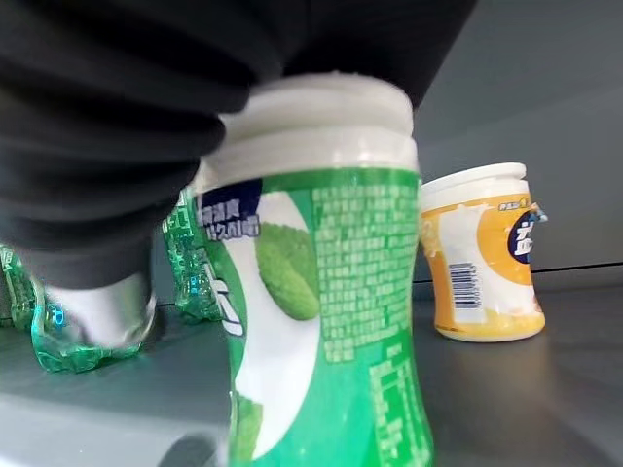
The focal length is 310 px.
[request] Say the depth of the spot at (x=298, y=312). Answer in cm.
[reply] 5.0
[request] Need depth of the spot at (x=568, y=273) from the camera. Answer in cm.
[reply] 26.1
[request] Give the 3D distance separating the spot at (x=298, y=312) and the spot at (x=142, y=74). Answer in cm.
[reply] 4.0
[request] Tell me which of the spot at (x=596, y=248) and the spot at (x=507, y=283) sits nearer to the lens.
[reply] spot at (x=507, y=283)
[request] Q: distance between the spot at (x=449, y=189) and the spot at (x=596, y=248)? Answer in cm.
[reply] 17.4
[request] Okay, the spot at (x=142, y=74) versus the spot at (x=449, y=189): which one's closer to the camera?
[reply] spot at (x=142, y=74)
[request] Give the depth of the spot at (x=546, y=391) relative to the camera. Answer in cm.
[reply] 11.1
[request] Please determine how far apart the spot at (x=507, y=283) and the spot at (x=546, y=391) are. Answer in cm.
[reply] 7.5
